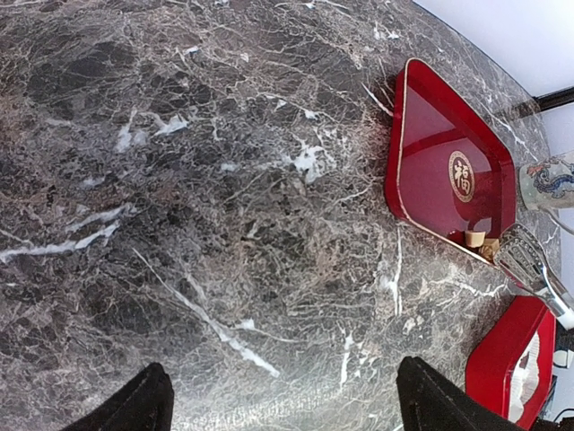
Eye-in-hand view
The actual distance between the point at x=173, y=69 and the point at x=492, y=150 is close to 0.381 m.
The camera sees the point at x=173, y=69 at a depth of 0.168 m.
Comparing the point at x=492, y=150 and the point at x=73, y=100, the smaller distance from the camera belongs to the point at x=73, y=100.
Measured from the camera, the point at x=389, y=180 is 0.223 m away.
